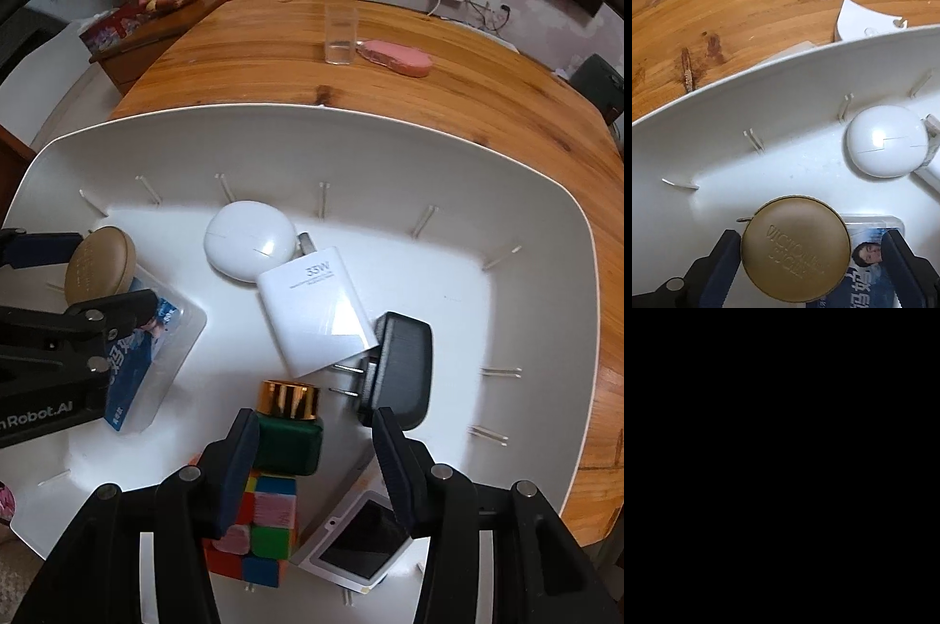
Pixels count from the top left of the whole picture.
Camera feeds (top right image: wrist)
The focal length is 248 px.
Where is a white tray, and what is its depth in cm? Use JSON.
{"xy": [648, 159], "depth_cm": 10.1}
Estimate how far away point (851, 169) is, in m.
0.160
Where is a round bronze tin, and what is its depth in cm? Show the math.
Position in the image: (795, 250)
Opposite edges: (741, 249), (851, 249)
Size in pixels = 851 - 741 = 110 px
Real size ≈ 5.0 cm
Distance from the camera = focal length × real size / size in pixels = 248 × 5.0 / 110 = 11.3 cm
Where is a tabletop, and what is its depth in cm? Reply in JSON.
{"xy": [728, 2], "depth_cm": 17.5}
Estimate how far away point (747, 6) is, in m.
0.175
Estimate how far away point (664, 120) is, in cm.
8.3
